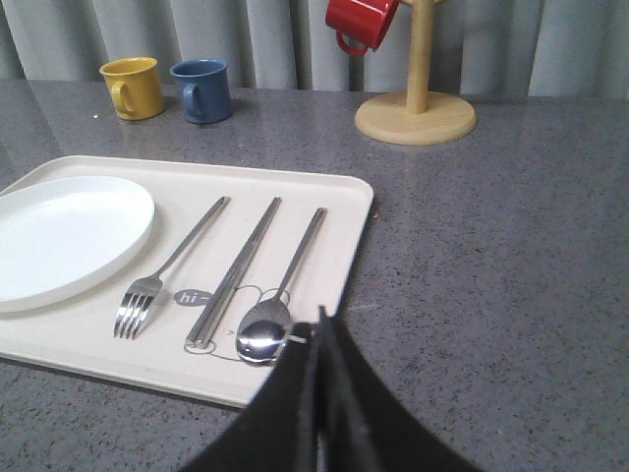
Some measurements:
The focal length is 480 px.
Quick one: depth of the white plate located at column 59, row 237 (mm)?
437 millimeters.

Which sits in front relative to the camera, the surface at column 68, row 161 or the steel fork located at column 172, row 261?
The steel fork located at column 172, row 261.

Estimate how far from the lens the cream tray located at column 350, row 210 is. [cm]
44.9 centimeters.

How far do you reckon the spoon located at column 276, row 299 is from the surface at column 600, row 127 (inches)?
17.7 inches.

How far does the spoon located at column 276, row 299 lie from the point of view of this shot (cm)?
34.7 centimeters.

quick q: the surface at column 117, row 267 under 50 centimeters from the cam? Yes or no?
Yes.

